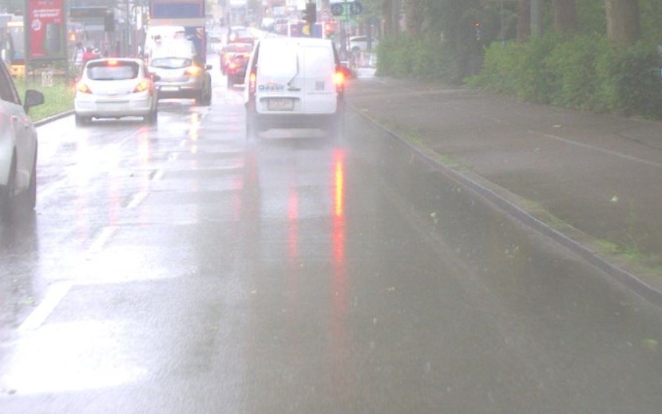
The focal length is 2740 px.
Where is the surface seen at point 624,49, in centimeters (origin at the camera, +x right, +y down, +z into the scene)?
(595, -316, 5522)

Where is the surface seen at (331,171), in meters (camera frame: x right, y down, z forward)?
(0.01, -0.61, 47.17)

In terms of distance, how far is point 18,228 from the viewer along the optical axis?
23.5 m

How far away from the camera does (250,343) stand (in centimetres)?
1439

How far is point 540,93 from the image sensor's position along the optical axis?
72.8 meters

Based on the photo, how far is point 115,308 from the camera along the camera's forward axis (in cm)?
1663

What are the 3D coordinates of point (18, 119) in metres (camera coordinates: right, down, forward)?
(-2.68, -0.75, 23.51)

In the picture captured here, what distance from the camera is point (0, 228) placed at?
23.4 metres

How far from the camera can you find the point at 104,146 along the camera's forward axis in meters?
59.0

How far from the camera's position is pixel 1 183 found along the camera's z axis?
23268 mm

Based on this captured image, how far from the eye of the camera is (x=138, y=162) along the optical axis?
59.1 m

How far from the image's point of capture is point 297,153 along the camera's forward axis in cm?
4707
